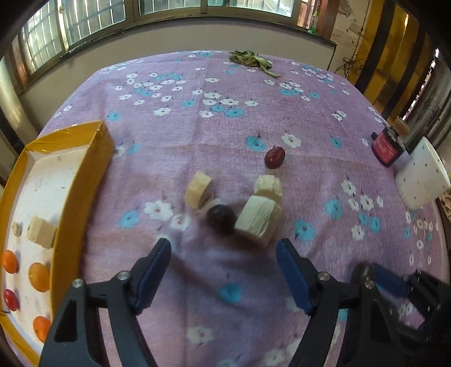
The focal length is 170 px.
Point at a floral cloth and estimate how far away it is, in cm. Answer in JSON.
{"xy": [180, 113], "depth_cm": 21.8}
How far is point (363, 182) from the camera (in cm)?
18.0
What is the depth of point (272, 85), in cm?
28.2
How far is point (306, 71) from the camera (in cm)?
36.2
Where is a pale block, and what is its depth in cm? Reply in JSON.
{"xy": [257, 222], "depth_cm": 12.0}
